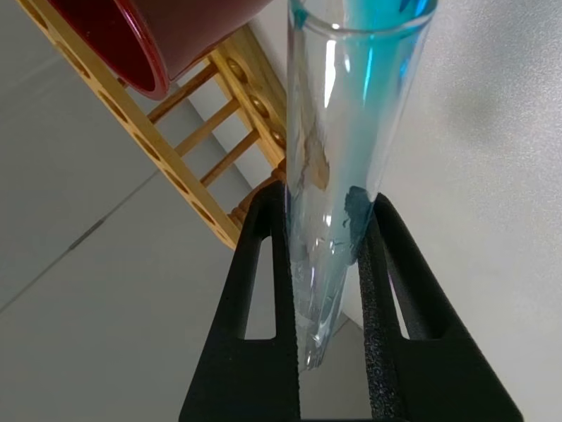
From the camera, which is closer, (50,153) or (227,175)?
(50,153)

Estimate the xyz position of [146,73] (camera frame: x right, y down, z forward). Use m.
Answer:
(-0.043, -0.044, 0.146)

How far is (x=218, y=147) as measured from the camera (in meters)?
0.545

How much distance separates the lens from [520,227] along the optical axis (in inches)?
8.23

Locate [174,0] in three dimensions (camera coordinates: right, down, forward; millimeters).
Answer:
(-24, -47, 101)

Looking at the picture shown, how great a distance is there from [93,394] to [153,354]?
0.272 feet

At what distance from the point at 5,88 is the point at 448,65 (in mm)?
403

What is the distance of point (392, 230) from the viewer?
111 millimetres

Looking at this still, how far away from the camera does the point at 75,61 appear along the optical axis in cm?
23.9

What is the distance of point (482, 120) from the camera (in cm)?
17.9

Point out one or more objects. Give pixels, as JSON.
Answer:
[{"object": "blue tube", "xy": [353, 98]}]

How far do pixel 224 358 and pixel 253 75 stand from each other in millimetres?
227

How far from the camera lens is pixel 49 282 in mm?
494

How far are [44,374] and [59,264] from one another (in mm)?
134

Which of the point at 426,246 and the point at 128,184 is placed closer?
the point at 426,246

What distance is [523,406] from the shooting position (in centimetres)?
39.2

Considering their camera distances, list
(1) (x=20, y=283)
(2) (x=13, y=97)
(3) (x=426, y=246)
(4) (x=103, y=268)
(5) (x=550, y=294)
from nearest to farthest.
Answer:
(5) (x=550, y=294), (3) (x=426, y=246), (2) (x=13, y=97), (1) (x=20, y=283), (4) (x=103, y=268)

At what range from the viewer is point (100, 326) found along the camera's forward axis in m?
0.539
